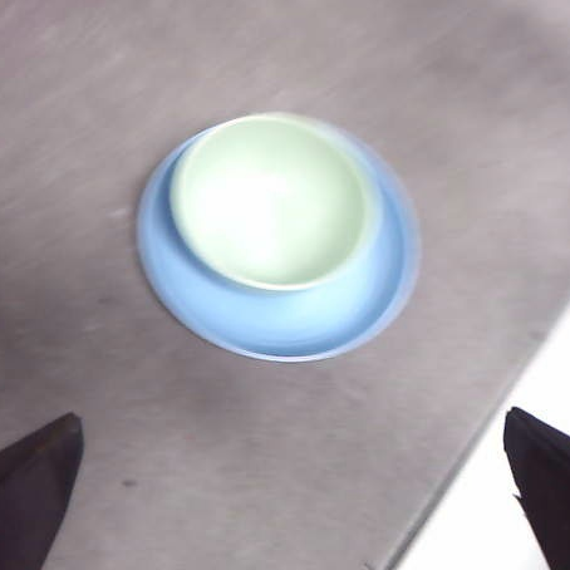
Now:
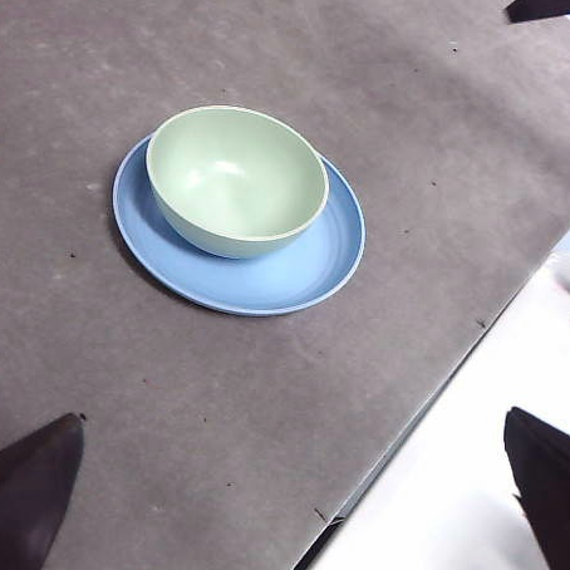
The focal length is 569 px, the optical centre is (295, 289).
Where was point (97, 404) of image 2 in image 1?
[138, 470]
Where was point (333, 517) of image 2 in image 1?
[382, 568]
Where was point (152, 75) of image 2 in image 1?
[170, 61]
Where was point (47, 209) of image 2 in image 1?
[72, 246]
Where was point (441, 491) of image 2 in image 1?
[492, 532]
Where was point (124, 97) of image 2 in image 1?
[142, 94]
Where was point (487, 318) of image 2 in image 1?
[544, 328]
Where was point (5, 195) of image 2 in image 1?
[28, 234]
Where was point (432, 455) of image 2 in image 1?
[483, 493]
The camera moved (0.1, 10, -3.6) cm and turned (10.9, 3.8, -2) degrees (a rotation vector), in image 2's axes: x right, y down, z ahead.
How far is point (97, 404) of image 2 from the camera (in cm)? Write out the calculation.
Match in image 1: (138, 470)
Lens distortion: small
Corrected for the turn = (138, 470) rotated by (-10.9, -3.8, 2) degrees = (72, 597)
Disparity in y = 597 - 404 = 193 px
Pixels from centre = 597 - 289 = 308 px
Depth = (focal length · move down - pixels from centre · move ahead) / disparity = (569 · 10 - 308 · (-3.6)) / 193 = (5690 - (-1108.8)) / 193 = 6798.8 / 193 = 35.2 cm
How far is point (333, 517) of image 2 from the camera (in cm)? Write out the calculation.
Match in image 1: (382, 568)
Lens distortion: small
Corrected for the turn = (382, 568) rotated by (-10.9, -3.8, 2) degrees = (339, 718)
Disparity in y = 718 - 517 = 201 px
Pixels from centre = 718 - 289 = 429 px
Depth = (focal length · move down - pixels from centre · move ahead) / disparity = (569 · 10 - 429 · (-3.6)) / 201 = (5690 - (-1544.4)) / 201 = 7234.4 / 201 = 36.0 cm
